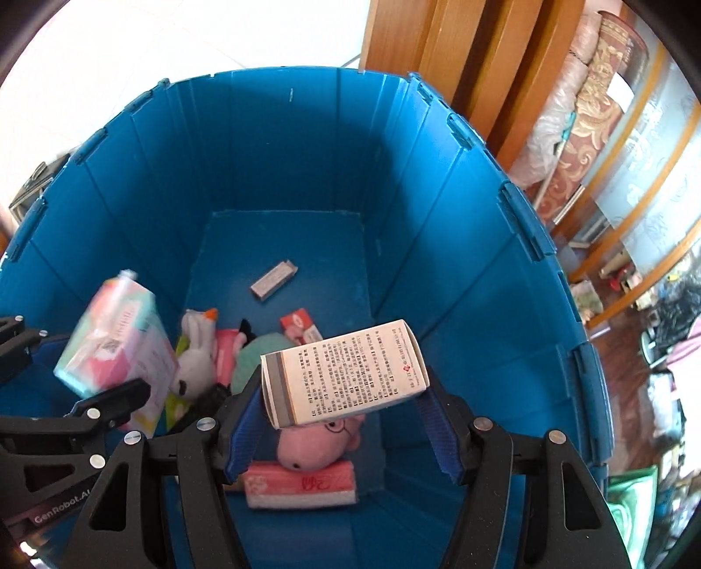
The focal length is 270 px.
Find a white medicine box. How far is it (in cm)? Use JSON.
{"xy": [346, 372], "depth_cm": 9.5}
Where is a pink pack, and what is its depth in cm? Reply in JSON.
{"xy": [302, 486], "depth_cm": 22.0}
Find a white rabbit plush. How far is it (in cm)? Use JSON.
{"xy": [197, 350], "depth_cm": 30.0}
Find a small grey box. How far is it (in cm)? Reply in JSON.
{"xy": [274, 280], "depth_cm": 41.5}
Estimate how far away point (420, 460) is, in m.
0.231
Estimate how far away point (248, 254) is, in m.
0.453
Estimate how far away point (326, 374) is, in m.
0.095
